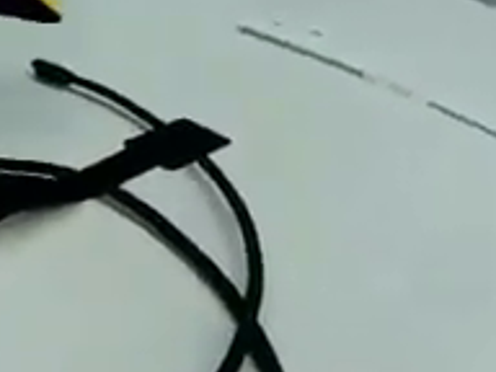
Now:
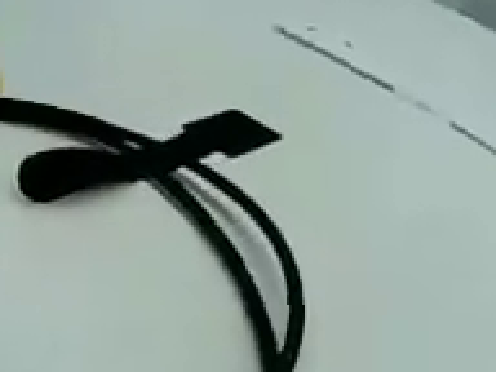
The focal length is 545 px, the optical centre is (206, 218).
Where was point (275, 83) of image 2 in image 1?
[240, 84]
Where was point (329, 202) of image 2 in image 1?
[286, 201]
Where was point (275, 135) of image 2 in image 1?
[224, 140]
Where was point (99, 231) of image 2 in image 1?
[35, 257]
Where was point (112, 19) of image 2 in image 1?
[71, 40]
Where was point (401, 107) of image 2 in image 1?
[375, 92]
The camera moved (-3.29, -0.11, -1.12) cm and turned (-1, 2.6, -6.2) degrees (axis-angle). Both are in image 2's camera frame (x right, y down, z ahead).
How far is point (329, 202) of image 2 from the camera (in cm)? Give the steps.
Same point in image 1: (286, 201)
Lens distortion: small
Without the rotation = (286, 201) rotated by (1, -2.6, 6.2) degrees = (263, 199)
Parallax in x = 263 - 329 = -66 px
Pixels from centre = 263 - 206 = 57 px
Depth = (focal length · move right - pixels from centre · move ahead) / parallax = (545 · (-3.29) - 57 · (-1.12)) / (-66) = (-1793.05 - (-63.84)) / (-66) = -1729.21 / (-66) = 26.2 cm
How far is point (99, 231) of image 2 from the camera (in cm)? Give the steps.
Same point in image 1: (35, 257)
Lens distortion: too large to triangulate
Depth by eye ≈ 20.5 cm
